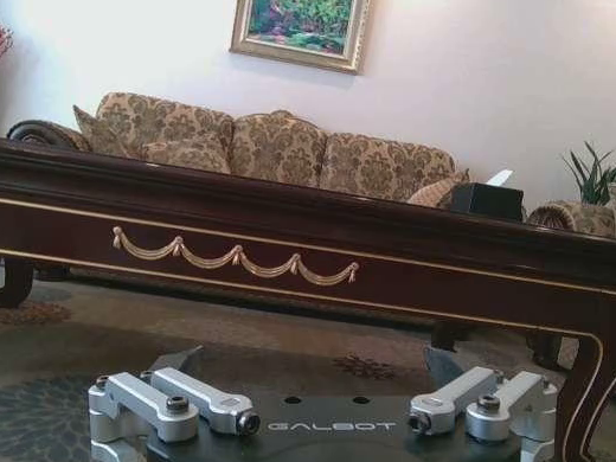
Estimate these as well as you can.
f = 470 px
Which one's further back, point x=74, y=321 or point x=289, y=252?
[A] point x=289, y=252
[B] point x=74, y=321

B

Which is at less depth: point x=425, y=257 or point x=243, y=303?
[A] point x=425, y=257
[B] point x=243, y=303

A

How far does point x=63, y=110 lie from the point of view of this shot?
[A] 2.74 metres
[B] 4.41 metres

A

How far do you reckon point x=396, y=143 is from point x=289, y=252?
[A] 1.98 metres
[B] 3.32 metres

A

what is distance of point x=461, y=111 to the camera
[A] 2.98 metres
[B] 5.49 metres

A

